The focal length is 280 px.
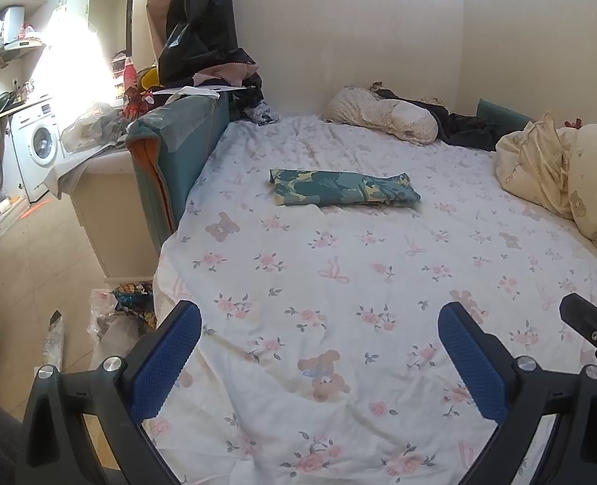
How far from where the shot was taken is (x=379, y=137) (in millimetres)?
1129

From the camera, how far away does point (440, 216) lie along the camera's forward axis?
1.900ft

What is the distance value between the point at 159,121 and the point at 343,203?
40.8cm

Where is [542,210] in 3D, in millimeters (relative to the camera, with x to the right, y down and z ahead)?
(727, -84, 605)

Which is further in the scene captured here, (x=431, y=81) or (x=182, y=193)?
(x=431, y=81)

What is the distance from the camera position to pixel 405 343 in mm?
325

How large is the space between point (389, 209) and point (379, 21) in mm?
1418

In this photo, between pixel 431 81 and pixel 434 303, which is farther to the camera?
pixel 431 81

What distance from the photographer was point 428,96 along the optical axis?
1538 millimetres

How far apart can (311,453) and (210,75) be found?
115.7 cm

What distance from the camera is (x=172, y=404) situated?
0.795 ft

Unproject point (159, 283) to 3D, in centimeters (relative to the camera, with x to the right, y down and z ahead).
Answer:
(-21.0, 6.4, 38.5)

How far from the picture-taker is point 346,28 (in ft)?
4.133

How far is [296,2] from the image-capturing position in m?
1.139

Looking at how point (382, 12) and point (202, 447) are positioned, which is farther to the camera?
point (382, 12)

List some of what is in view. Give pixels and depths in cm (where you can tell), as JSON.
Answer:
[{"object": "pants", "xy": [343, 189], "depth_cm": 59.5}, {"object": "teal cushioned panel", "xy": [176, 159], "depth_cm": 45.5}, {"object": "pillow", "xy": [381, 117], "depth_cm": 118.7}, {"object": "washing machine", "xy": [41, 145]}, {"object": "flowered bed sheet", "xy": [340, 295], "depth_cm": 39.9}]

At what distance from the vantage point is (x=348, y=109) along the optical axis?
1282 mm

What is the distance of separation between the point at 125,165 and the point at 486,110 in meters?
1.724
